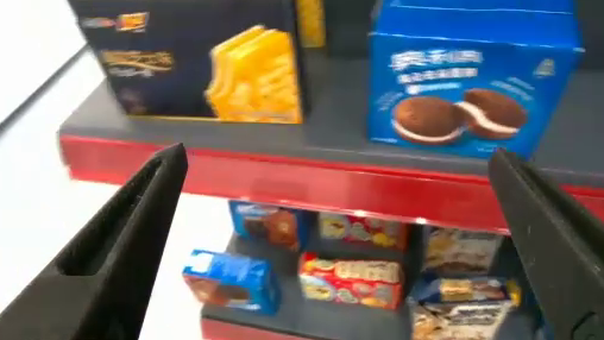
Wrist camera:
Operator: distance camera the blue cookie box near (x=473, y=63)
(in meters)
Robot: I'd estimate 0.222m.
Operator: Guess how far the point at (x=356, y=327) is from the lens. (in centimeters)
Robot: Depth: 59.1cm.
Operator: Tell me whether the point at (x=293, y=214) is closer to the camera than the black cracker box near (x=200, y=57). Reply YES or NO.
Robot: NO.
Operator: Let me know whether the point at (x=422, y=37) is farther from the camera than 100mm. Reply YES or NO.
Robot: YES.
